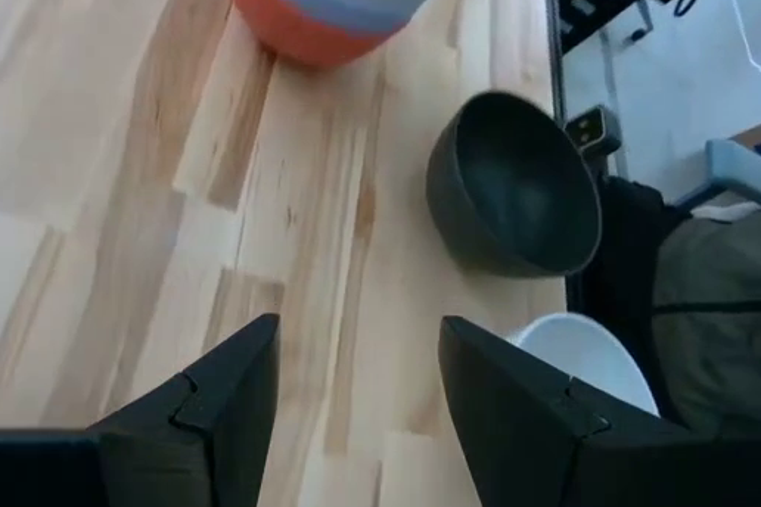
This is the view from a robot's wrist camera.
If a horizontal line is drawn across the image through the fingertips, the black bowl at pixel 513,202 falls above it.
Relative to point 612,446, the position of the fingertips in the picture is higher.
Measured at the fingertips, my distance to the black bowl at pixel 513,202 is 13 inches.
